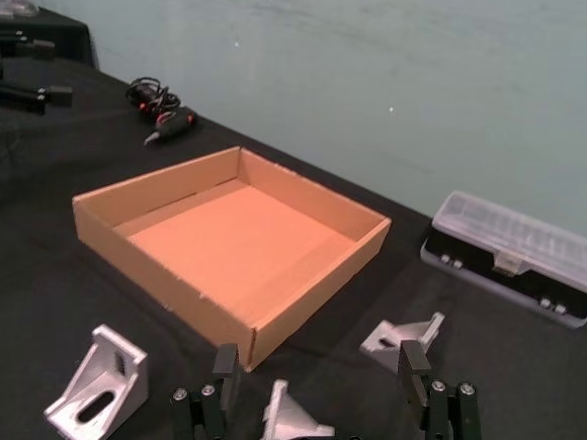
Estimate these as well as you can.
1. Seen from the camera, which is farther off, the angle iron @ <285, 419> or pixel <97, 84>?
Pixel <97, 84>.
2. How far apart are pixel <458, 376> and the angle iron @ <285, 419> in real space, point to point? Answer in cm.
Approx. 15 centimeters.
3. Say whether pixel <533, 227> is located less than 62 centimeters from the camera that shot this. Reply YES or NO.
YES.
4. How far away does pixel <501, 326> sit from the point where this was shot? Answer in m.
Approx. 0.35 meters.
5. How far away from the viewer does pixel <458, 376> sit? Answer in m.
Approx. 0.29 meters.
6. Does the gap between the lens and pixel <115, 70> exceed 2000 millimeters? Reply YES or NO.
NO.
